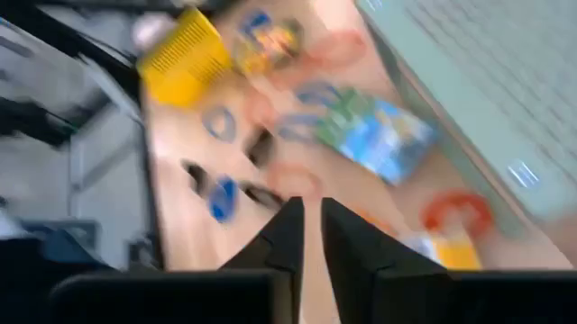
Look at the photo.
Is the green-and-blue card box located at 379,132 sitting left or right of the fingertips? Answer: The green-and-blue card box located at 379,132? right.
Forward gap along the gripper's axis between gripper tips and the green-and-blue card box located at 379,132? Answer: 20.5 centimeters along the approach axis.
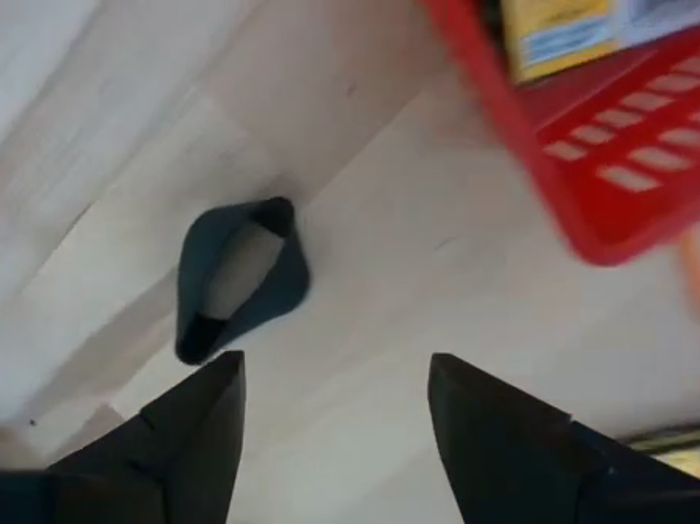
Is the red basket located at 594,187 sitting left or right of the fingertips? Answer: The red basket located at 594,187? right.
